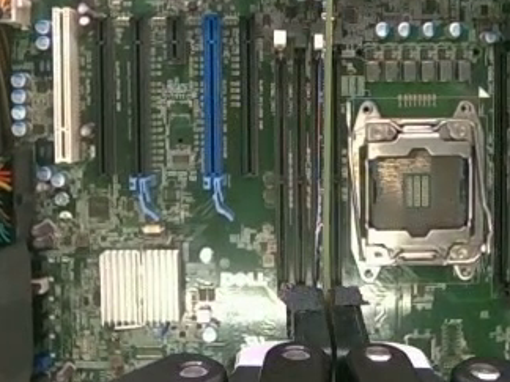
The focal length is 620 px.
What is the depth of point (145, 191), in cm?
34.3
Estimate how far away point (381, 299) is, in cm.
35.5
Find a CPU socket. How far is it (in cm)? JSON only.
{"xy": [416, 168], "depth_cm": 35.0}
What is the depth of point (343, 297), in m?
0.146
